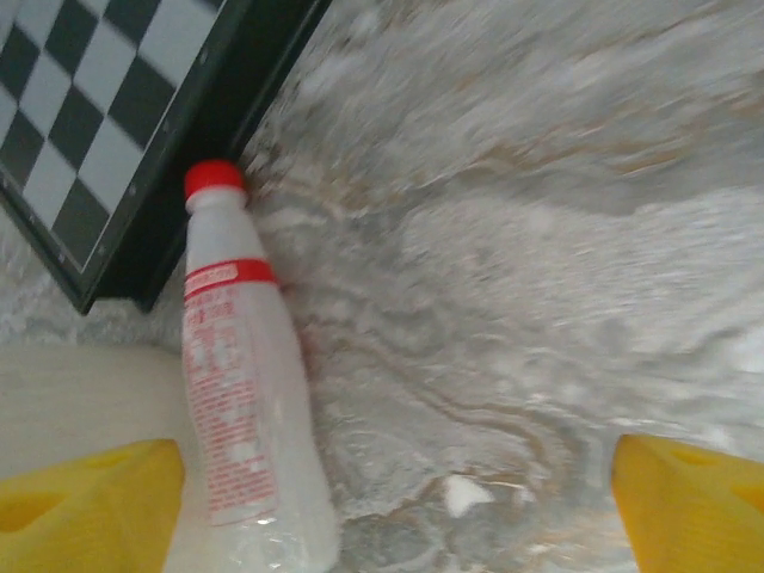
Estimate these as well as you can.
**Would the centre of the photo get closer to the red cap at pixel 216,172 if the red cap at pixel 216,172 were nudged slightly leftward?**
no

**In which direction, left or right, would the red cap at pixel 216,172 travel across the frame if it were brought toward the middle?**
right

